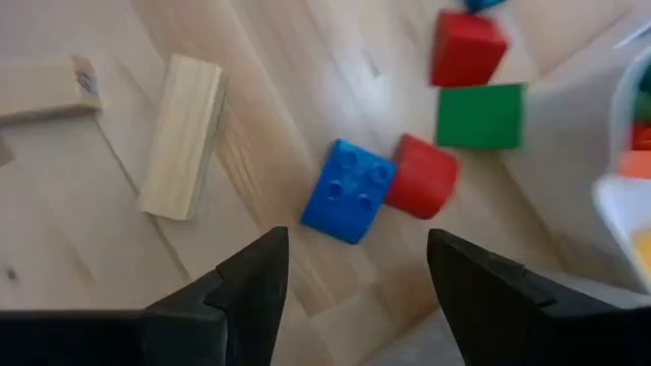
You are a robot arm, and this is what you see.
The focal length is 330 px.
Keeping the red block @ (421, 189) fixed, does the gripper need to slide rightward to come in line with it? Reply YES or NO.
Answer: YES
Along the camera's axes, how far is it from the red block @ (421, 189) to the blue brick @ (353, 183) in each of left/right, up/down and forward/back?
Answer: left by 3.3 cm, up by 0.3 cm, back by 0.2 cm
